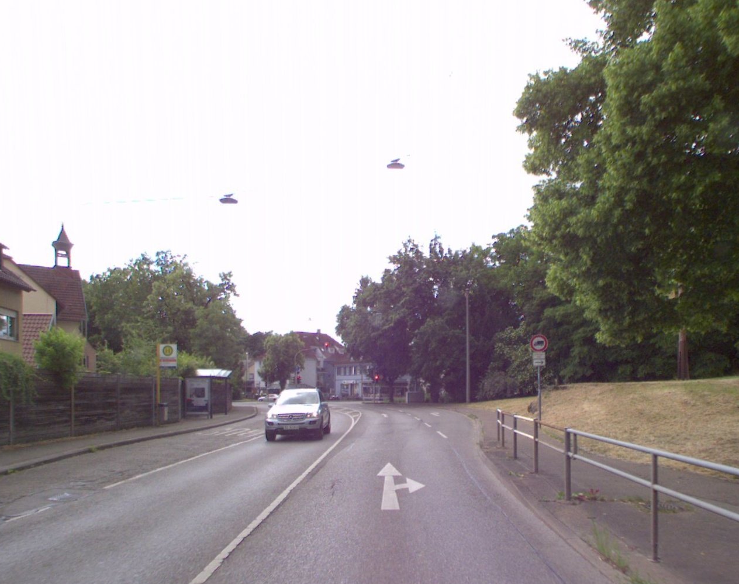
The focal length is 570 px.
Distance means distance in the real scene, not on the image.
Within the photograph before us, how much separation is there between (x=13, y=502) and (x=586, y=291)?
11.4 metres

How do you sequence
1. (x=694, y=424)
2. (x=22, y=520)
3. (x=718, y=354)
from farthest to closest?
1. (x=718, y=354)
2. (x=694, y=424)
3. (x=22, y=520)

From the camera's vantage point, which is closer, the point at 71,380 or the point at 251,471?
the point at 251,471

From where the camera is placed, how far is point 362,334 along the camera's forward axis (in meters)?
57.3

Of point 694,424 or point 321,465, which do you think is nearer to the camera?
point 321,465

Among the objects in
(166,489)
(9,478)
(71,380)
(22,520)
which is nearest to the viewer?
(22,520)

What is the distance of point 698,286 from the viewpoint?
34.8 ft

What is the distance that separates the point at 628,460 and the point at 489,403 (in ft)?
107

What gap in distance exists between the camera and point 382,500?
7679mm

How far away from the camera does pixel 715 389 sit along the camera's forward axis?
19.6 metres

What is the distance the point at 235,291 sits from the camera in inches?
2063

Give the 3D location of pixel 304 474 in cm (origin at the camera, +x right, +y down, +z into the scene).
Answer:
(-123, 339, 1034)

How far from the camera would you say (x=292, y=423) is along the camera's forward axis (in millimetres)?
18573

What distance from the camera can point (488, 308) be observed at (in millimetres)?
52124

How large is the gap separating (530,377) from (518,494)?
41.4 metres

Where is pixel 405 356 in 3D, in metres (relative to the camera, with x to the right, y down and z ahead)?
(3.94, 6.89, 60.13)

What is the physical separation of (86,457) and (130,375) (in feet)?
28.6

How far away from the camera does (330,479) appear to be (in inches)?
381

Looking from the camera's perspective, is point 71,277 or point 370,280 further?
point 370,280

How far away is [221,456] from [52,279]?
45.4 metres

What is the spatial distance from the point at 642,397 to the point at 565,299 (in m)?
9.49

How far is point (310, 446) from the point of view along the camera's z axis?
1616cm

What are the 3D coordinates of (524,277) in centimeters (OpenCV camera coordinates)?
(1447, -116, 5309)
